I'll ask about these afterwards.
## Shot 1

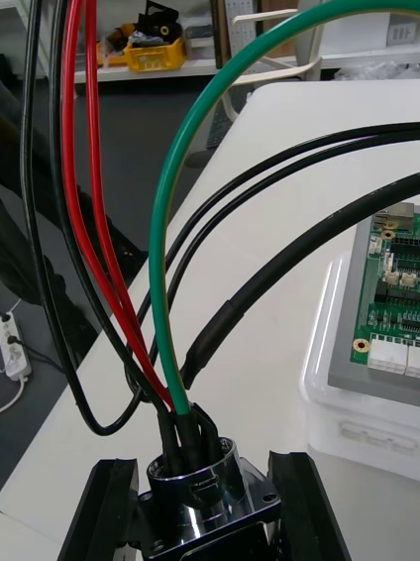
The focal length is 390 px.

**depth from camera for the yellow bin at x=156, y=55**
260.4 centimetres.

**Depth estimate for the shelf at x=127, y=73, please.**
280.4 centimetres.

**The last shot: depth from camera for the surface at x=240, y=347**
40.8 centimetres.

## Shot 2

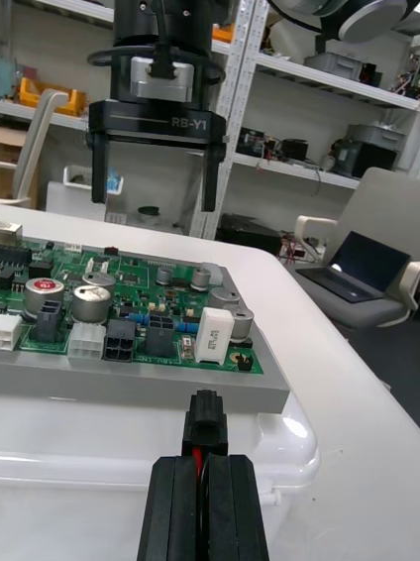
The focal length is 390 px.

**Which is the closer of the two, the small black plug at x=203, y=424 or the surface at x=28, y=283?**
The small black plug at x=203, y=424.

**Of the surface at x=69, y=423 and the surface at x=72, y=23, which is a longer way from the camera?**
The surface at x=72, y=23.

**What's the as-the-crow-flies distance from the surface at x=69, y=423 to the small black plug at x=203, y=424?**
8.6 centimetres.

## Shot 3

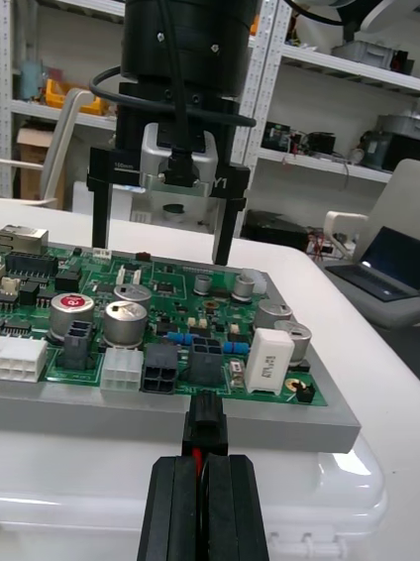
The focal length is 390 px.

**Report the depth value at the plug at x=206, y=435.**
11.3 centimetres.

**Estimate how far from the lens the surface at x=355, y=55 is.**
238.6 centimetres.

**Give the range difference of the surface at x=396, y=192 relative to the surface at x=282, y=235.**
-97.0 centimetres.

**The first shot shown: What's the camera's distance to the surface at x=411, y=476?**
28.6 centimetres.

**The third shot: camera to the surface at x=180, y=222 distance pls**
284.2 centimetres.

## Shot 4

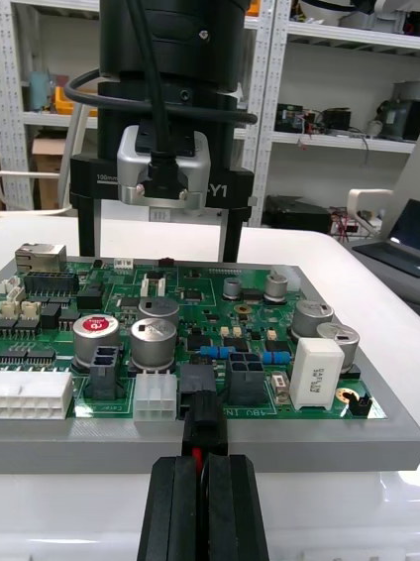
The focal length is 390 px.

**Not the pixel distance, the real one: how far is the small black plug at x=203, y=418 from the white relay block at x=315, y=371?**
4.4 centimetres.

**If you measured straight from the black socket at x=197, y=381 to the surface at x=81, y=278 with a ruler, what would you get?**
13.0 centimetres.

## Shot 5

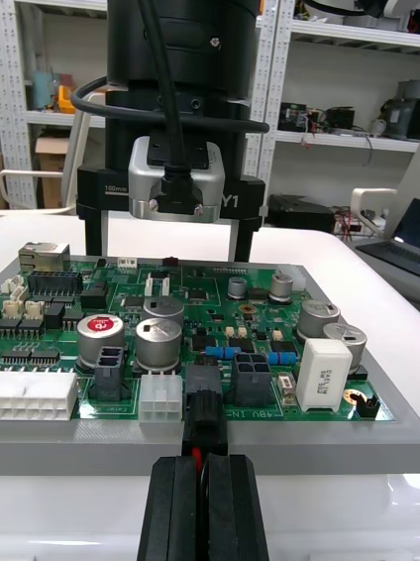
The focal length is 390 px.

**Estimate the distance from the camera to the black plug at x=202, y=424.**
11.3 centimetres.

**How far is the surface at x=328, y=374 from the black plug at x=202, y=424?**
4.7 centimetres.

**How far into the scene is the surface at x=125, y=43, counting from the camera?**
21.5 centimetres.

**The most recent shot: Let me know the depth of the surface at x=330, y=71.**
267.7 centimetres.

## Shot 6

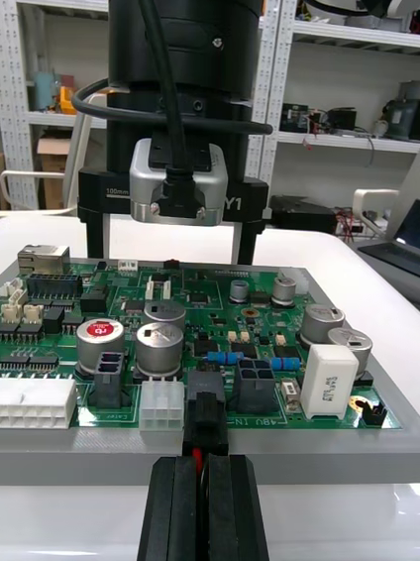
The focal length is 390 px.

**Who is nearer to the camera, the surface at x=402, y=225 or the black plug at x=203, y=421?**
The black plug at x=203, y=421.

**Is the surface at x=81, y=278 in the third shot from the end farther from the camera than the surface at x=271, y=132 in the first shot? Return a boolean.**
False

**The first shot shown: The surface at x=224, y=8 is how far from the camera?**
225.0 centimetres.

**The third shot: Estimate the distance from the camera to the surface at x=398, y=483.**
31.3 centimetres.

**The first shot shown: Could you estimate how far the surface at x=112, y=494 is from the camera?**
8.2 centimetres.

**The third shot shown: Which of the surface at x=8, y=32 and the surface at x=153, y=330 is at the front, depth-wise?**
The surface at x=153, y=330.

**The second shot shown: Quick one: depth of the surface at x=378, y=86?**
280.2 centimetres.

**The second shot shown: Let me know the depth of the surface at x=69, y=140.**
265.9 centimetres.

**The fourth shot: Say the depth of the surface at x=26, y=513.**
13.5 centimetres.

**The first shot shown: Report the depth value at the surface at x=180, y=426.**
9.1 centimetres.

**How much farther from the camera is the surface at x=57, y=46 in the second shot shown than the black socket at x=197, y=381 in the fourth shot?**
239.2 centimetres.

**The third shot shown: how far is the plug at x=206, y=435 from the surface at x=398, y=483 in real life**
28.3 centimetres.

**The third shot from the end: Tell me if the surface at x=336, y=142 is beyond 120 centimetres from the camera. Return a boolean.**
True

